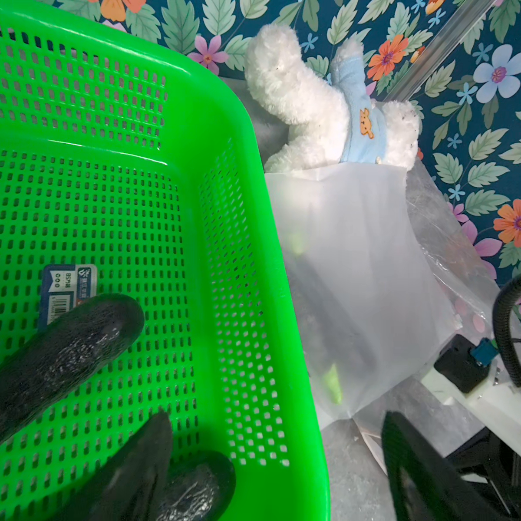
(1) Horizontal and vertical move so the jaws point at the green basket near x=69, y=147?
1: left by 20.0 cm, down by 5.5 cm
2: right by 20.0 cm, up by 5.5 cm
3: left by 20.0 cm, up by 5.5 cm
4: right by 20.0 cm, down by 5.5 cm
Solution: 3
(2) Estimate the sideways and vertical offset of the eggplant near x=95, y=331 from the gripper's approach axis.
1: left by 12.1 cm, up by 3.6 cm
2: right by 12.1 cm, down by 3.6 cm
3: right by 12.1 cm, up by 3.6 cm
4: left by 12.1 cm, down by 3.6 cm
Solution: 4
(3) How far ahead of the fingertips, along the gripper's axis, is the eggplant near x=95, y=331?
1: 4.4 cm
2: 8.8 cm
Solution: 2
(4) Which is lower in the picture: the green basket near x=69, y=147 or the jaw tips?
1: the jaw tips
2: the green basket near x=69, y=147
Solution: 1
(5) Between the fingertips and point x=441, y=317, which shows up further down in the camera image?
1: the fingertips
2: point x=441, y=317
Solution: 1
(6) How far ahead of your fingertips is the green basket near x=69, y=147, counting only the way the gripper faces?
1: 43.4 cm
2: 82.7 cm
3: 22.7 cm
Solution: 3
